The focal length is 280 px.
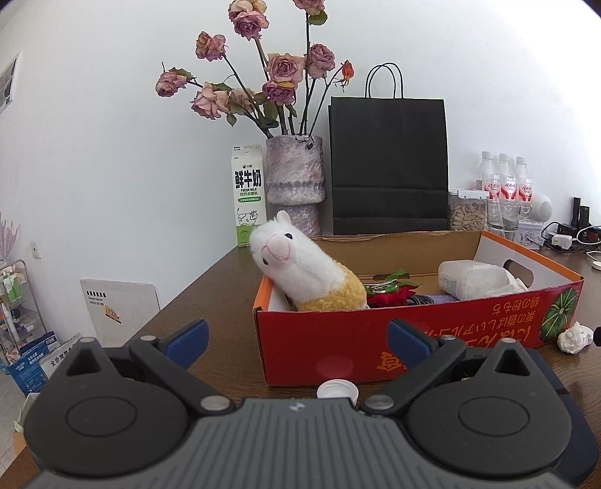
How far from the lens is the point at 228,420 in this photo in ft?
0.172

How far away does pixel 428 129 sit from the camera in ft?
1.667

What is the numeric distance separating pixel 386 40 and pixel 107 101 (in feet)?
2.924

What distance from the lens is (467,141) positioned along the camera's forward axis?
59.5 centimetres

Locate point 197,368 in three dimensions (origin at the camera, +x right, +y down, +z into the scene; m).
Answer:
(-0.092, 0.107, 0.230)

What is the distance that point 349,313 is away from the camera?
7.09 inches

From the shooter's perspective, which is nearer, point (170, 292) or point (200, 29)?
point (200, 29)

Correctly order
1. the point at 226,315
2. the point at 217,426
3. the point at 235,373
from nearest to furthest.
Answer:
the point at 217,426 < the point at 235,373 < the point at 226,315

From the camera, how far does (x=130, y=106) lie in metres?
0.687

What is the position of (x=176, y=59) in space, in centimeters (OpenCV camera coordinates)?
(-36.2, -57.0, 63.3)

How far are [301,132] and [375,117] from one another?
163 mm

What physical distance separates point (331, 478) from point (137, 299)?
1.014 m

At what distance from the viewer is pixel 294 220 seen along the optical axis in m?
0.608

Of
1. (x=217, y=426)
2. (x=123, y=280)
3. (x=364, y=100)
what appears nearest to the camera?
(x=217, y=426)

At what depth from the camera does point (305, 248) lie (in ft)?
0.743

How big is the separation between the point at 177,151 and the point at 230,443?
0.810m

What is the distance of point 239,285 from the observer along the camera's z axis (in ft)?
1.389

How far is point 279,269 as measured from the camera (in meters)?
0.220

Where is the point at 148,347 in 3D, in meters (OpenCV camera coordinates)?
(-0.052, 0.033, 0.084)

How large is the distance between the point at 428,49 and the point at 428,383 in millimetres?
803

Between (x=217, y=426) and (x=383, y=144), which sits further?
(x=383, y=144)

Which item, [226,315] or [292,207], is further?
[292,207]

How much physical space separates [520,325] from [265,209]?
0.546 metres
